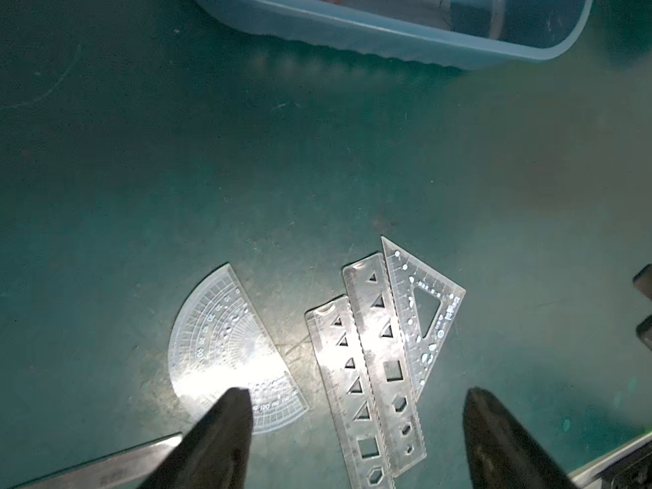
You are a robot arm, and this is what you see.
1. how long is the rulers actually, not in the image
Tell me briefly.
Around 0.161m long.
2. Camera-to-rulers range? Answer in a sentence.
It's 0.233m away.
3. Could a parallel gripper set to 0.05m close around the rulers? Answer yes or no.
Yes.
